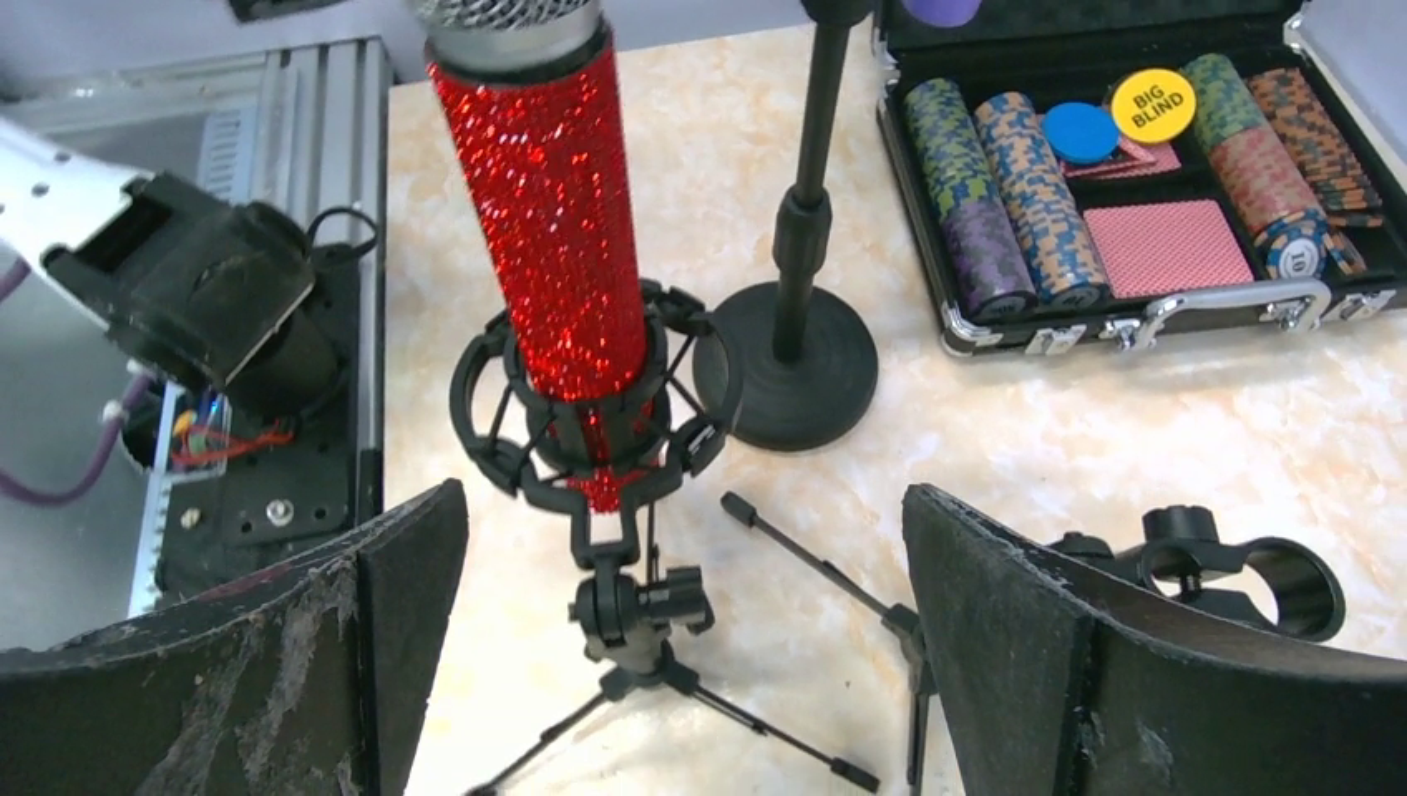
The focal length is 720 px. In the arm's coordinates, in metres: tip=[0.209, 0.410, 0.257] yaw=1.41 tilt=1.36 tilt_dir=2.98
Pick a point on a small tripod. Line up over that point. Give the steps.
Small tripod: pixel (639, 622)
Where the gripper would land: (688, 570)
Gap right in the picture ≈ -0.013 m
Gap up in the picture ≈ -0.013 m
Picture right, in the arm's axes = (cos(yaw), sin(yaw)) = (cos(1.41), sin(1.41)) = (0.160, 0.987)
Picture up, in the arm's axes = (-sin(yaw), cos(yaw)) = (-0.987, 0.160)
Move = gap right × picture right + gap up × picture up = -0.013 × (0.160, 0.987) + (-0.013) × (-0.987, 0.160) = (0.011, -0.015) m
Goal = tip + move = (0.209, 0.410) + (0.011, -0.015) = (0.220, 0.395) m
Distance to move = √(0.011² + (-0.015)²) = 0.019 m
Lined up before the move (within 0.02 m)? 0.019 < 0.02, so yes
